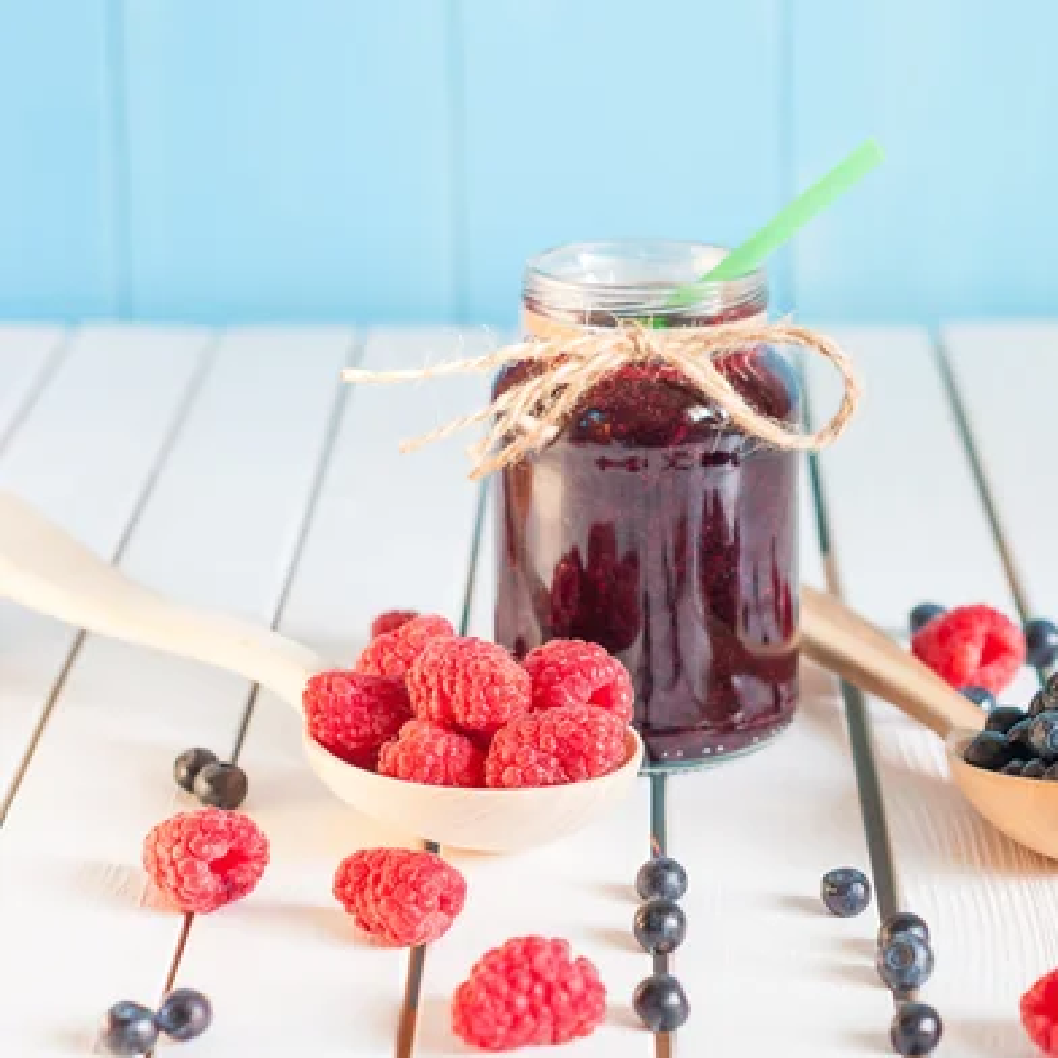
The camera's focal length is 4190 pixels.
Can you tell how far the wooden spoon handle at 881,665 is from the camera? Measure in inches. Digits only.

34.8

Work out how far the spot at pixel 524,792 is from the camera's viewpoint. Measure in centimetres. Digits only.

78.7

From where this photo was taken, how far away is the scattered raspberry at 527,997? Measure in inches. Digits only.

28.9

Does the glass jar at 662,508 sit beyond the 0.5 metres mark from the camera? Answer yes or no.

yes

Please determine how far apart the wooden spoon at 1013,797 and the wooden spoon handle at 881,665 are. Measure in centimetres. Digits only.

8.6

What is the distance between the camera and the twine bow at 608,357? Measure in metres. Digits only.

0.810

